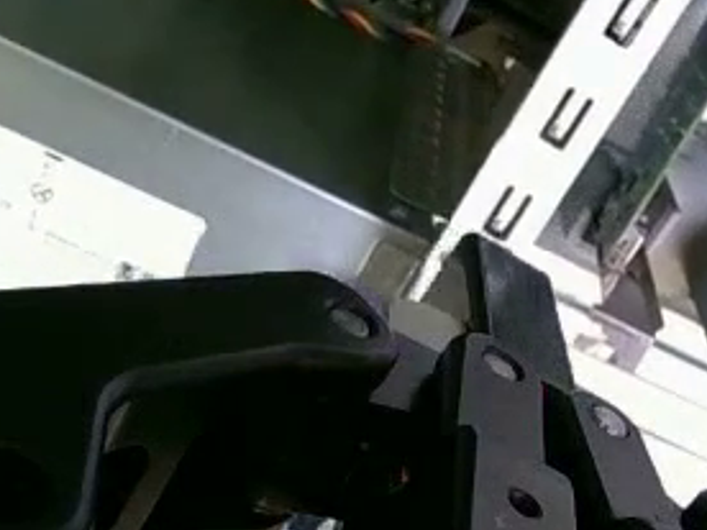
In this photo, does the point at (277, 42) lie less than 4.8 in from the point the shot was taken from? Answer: no
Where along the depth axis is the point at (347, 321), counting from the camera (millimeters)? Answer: 117 mm
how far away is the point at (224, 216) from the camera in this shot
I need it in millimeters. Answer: 221 mm
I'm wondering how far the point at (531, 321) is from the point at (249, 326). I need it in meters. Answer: 0.050 m
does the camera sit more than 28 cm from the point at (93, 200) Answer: no
